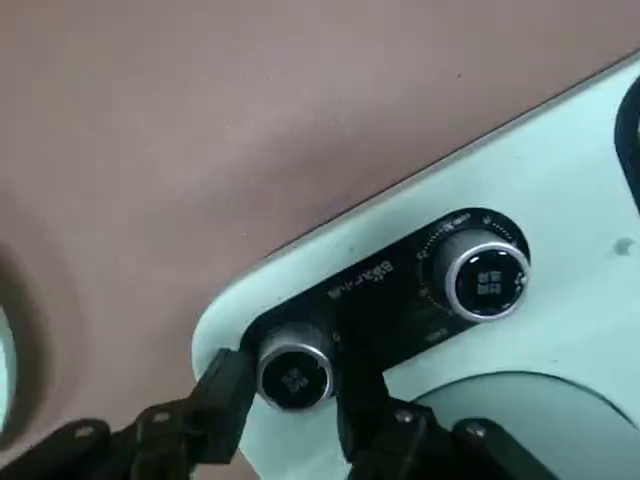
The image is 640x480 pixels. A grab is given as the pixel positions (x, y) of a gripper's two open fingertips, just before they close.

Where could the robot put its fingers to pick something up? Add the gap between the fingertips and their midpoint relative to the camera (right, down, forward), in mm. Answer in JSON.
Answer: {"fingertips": [[424, 323], [517, 215]], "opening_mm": 57, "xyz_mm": [59, 11, 156]}

